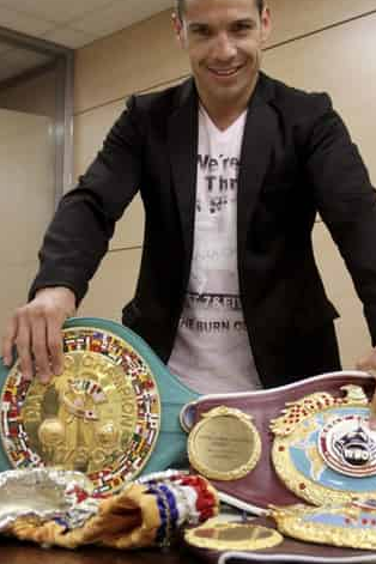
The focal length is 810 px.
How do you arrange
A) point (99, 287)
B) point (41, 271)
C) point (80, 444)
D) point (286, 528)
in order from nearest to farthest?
point (286, 528), point (80, 444), point (41, 271), point (99, 287)

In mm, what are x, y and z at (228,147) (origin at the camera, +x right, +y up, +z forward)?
(74, 247, 1481)

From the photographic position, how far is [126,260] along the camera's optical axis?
406 cm

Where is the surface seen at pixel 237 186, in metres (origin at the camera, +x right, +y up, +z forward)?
(0.09, 0.17, 1.42)

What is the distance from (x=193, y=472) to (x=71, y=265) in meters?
0.45

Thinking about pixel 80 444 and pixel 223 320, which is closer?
pixel 80 444

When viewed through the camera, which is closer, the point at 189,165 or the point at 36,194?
the point at 189,165

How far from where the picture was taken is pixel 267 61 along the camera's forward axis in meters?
3.51

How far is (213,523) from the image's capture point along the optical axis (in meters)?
0.82

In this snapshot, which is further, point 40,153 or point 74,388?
point 40,153

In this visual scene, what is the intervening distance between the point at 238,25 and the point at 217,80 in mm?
101

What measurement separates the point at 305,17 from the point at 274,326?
2326 millimetres

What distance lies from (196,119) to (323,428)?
71cm

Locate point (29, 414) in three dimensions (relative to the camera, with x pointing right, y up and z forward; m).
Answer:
(-0.22, -0.19, 1.14)

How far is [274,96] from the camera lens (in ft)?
4.90

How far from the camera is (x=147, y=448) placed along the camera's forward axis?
3.59ft

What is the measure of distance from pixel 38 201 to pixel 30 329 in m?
3.33

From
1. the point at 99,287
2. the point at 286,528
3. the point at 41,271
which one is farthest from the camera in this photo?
the point at 99,287

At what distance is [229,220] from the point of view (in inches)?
56.7

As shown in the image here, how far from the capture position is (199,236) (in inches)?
57.0

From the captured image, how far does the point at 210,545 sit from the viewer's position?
720mm

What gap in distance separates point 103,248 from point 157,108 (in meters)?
0.29

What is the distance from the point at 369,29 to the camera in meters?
3.14
